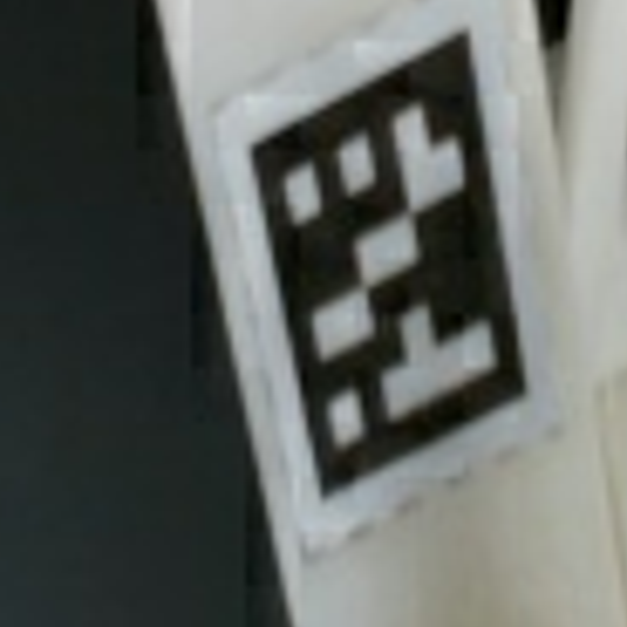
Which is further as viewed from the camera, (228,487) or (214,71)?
(228,487)

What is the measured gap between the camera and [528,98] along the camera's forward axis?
9.4cm

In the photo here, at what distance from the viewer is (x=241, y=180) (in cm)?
9.7

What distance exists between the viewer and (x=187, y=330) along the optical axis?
0.659 feet

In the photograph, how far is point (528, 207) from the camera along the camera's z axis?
0.095m

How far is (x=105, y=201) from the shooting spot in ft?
0.647

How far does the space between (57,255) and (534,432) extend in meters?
0.122

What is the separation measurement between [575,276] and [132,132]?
11.2cm

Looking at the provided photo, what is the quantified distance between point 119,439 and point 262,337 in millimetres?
112

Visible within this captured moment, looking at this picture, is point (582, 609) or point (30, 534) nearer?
point (582, 609)

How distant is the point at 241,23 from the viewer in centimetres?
9.5

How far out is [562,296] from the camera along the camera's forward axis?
9.7 cm

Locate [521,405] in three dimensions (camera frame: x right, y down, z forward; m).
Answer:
(0.019, 0.005, 0.098)

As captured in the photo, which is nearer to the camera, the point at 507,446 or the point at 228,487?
the point at 507,446

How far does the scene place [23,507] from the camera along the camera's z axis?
210mm

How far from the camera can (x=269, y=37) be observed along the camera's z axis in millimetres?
95

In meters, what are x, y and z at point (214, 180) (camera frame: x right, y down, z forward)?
(-0.009, -0.007, 0.097)

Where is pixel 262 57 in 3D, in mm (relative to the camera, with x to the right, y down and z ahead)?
(-4, -13, 95)
